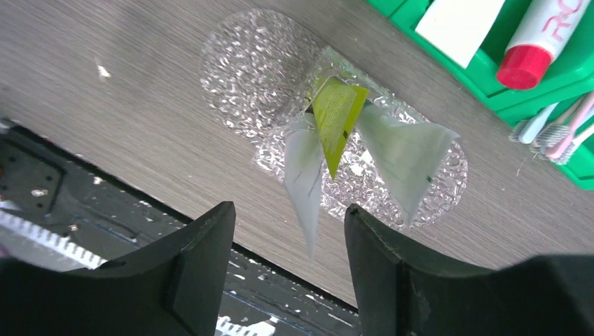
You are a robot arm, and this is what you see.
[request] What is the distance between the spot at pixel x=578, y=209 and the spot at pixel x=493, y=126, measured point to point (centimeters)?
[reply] 13.9
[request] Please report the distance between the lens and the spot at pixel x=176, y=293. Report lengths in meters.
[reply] 0.077
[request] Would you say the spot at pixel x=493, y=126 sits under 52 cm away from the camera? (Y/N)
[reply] Y
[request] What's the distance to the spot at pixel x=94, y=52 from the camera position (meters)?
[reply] 0.283
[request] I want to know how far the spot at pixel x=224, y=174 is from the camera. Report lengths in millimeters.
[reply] 323
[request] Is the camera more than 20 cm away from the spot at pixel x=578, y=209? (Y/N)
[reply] Y
